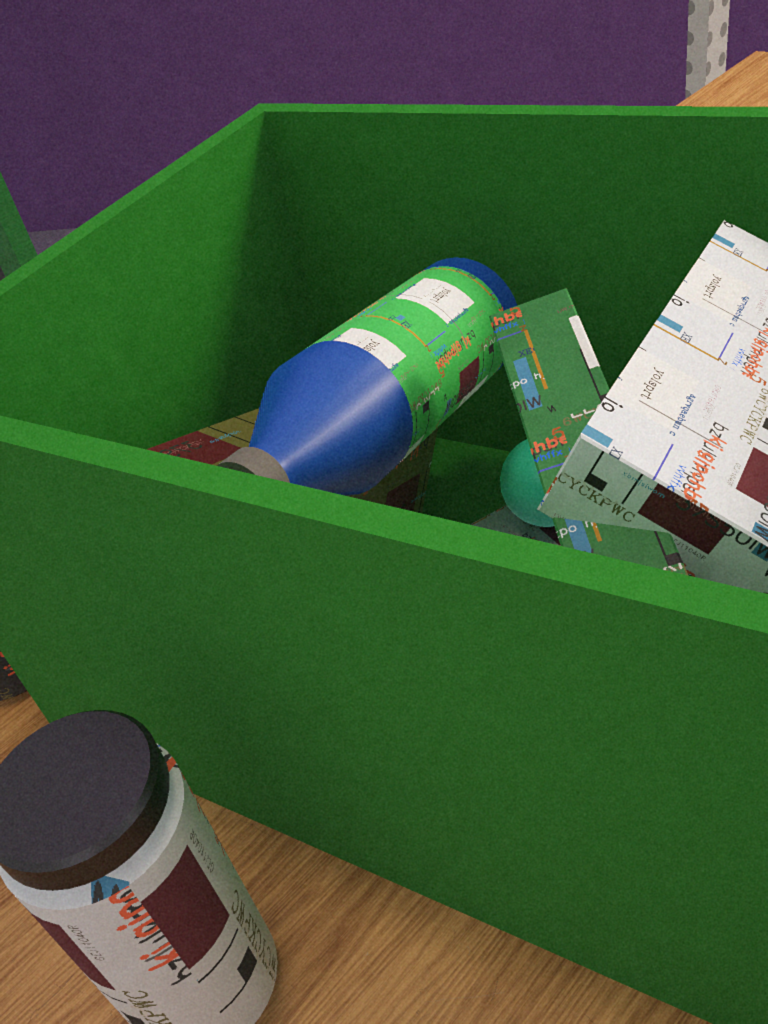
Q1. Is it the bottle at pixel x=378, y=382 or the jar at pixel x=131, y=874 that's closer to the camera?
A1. jar

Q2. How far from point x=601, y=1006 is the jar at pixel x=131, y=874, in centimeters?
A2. 19.2

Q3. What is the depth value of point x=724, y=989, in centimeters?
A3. 32.6

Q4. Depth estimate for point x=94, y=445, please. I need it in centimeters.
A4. 30.7

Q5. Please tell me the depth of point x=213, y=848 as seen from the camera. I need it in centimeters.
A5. 32.9

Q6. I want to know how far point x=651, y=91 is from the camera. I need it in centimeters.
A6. 270.9

